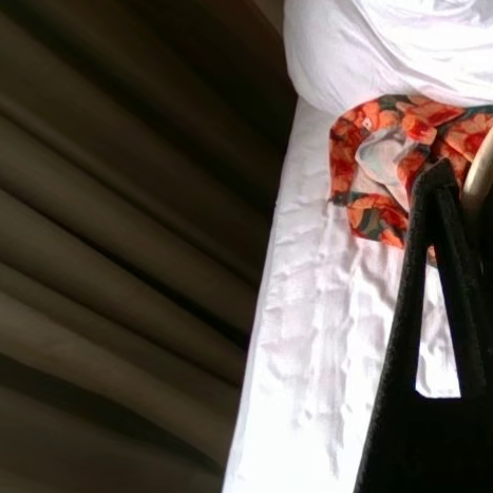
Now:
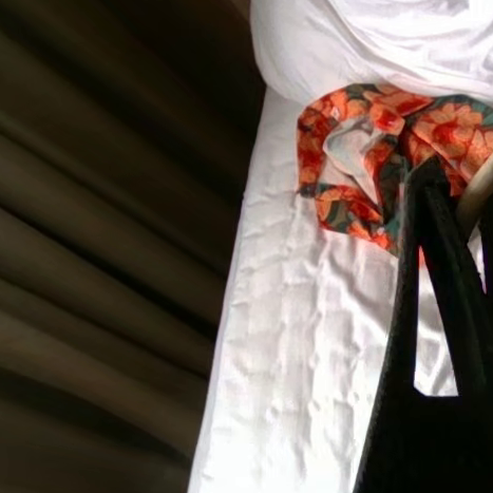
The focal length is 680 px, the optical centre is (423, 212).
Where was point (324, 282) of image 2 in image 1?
[356, 288]
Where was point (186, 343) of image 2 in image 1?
[216, 349]
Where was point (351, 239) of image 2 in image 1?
[382, 246]
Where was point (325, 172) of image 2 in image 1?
[357, 181]
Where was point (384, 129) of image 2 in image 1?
[417, 139]
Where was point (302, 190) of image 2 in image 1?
[334, 198]
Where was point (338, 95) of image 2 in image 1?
[370, 106]
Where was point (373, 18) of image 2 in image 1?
[406, 31]
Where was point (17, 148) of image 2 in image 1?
[56, 157]
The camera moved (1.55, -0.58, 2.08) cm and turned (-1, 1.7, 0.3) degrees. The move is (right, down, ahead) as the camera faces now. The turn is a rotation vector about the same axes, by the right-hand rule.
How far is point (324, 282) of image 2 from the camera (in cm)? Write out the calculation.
Same point in image 1: (356, 288)
Lens distortion: small
With the camera's turn undone = (356, 288) rotated by (1, -1.7, -0.3) degrees = (336, 277)
Shift in x = 336 − 324 = 12 px
Pixels from centre = 336 − 423 = -87 px
Depth = (focal length × move right − pixels from centre × move ahead) / shift = (680 × 1.55 − (-87) × 2.08) / 12 = (1054 − (-180.96)) / 12 = 1234.96 / 12 = 102.9 cm
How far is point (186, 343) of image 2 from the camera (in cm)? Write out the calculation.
Same point in image 1: (216, 349)
Lens distortion: small
With the camera's turn undone = (216, 349) rotated by (1, -1.7, -0.3) degrees = (195, 339)
Shift in x = 195 − 186 = 9 px, too small to triangulate
Estimated depth ≈ 166.8 cm
